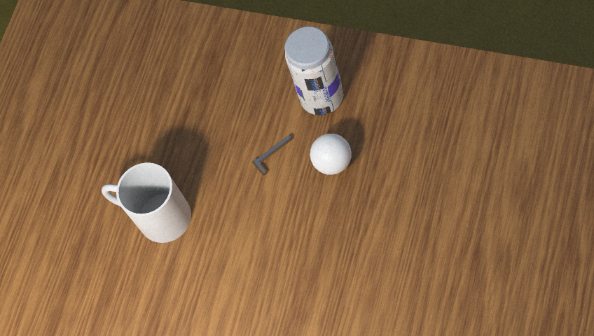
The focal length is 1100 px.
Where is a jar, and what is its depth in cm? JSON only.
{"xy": [314, 70], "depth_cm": 144.8}
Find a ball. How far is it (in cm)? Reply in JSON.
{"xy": [330, 154], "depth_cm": 148.2}
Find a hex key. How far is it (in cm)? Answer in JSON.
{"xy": [270, 153], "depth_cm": 154.8}
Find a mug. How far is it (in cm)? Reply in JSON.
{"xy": [148, 197], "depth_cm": 154.4}
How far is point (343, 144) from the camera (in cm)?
149.1
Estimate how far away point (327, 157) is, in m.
1.483
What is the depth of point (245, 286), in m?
1.483
